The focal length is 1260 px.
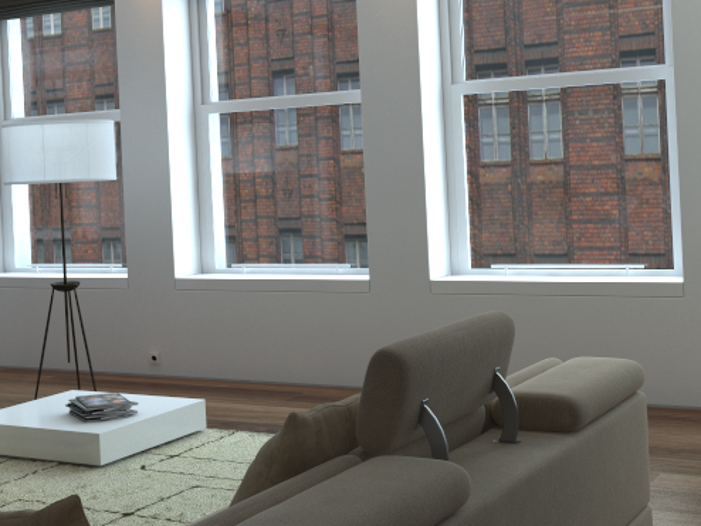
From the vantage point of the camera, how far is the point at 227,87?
28.0 ft

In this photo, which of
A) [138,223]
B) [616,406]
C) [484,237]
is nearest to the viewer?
[616,406]

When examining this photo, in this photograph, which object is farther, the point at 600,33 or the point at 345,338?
the point at 345,338

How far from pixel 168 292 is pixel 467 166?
2.20 m

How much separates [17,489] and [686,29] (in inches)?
163

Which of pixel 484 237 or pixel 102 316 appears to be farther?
pixel 102 316

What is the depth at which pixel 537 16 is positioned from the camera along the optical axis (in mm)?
7526

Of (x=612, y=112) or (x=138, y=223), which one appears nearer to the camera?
(x=612, y=112)

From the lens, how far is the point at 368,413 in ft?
10.1

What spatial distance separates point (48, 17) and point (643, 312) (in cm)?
486

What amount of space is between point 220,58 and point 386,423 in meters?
5.84

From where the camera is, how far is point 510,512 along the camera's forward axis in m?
3.16

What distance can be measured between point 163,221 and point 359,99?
1569 mm

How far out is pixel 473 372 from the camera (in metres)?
3.44

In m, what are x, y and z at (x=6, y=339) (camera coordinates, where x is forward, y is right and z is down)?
(9.15, -2.54, 0.57)

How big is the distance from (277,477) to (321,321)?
497 centimetres

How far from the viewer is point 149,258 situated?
8493mm

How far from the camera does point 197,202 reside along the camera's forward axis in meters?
8.66

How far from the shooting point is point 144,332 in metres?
8.57

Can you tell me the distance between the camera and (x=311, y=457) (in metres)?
3.02

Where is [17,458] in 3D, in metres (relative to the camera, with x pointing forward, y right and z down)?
(6.12, -1.63, 0.96)

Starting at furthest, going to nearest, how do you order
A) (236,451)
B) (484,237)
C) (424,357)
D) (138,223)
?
(138,223) → (484,237) → (236,451) → (424,357)

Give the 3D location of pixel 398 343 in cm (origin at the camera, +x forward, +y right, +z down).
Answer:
(310, 11, 19)
